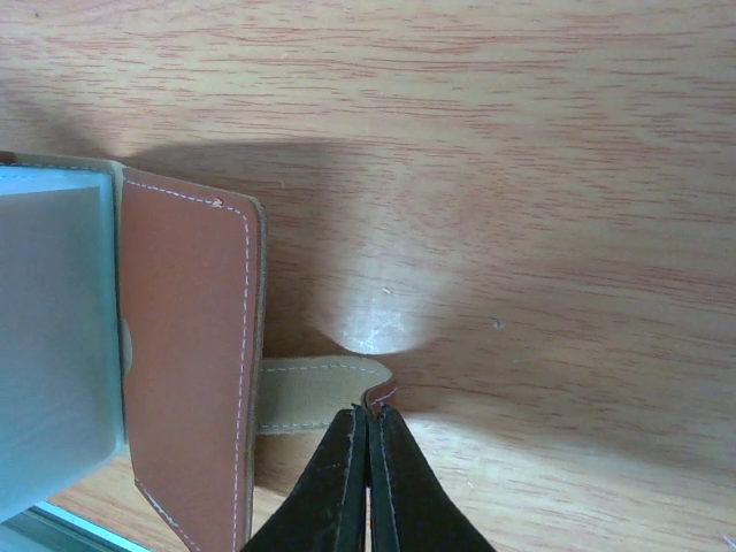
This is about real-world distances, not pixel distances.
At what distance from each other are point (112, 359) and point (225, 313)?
62 mm

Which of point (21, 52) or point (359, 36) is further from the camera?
point (21, 52)

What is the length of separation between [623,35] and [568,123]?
1.8 centimetres

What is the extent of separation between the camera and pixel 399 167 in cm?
10.7

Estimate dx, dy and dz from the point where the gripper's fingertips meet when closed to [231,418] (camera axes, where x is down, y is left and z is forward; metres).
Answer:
(0.001, 0.033, 0.013)

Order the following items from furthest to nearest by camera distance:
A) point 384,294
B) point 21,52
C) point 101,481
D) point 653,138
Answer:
point 101,481 > point 21,52 > point 384,294 > point 653,138

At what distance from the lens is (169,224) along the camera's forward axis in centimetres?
11.4

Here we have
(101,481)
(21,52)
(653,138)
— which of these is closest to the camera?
(653,138)

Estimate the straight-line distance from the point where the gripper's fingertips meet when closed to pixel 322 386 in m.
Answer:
0.029

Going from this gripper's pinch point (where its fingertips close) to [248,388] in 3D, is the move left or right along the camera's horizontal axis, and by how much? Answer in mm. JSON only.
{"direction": "left", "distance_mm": 27}

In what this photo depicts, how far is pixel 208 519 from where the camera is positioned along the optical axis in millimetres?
121

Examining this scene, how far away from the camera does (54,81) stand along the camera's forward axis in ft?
0.456

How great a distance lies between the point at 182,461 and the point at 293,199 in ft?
0.265

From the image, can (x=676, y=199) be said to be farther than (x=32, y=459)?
No

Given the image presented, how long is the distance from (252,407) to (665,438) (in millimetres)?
93

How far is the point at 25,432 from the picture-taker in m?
0.123

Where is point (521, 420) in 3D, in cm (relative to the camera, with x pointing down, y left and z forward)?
(3.6, -3.8, 11.0)

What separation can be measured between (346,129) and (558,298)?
0.063 metres

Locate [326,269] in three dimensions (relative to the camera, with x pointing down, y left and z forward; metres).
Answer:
(-0.001, 0.010, 0.120)

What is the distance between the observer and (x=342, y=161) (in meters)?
0.112

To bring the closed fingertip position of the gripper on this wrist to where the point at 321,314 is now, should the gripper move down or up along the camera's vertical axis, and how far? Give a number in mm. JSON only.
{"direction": "up", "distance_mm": 23}

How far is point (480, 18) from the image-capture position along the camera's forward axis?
9.5cm

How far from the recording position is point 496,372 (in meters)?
0.109

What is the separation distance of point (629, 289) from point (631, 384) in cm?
2.2

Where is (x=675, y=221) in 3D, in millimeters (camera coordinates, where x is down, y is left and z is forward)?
(-10, -63, 91)

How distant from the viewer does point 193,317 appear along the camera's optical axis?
0.113 meters
